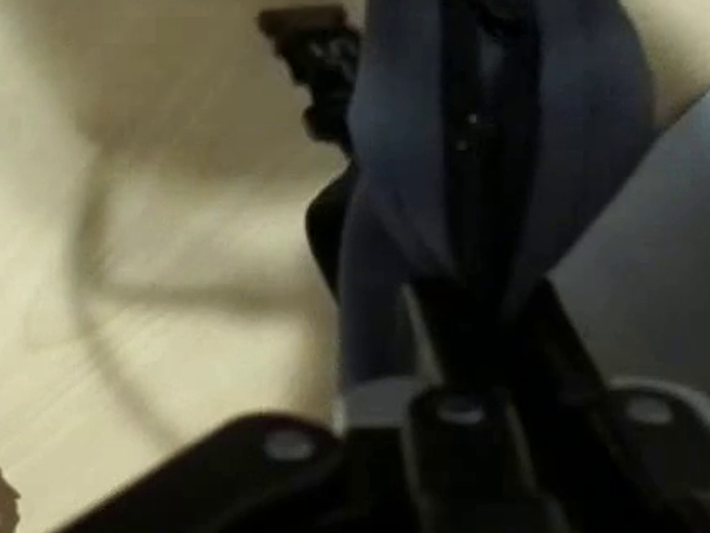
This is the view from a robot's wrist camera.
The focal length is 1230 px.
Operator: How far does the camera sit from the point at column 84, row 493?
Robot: 53.3cm
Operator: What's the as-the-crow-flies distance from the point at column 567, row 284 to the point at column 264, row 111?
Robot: 15.0cm
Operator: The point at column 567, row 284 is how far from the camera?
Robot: 53.0cm
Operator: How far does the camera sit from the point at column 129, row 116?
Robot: 47.7cm
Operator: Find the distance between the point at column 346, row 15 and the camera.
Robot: 47.9cm
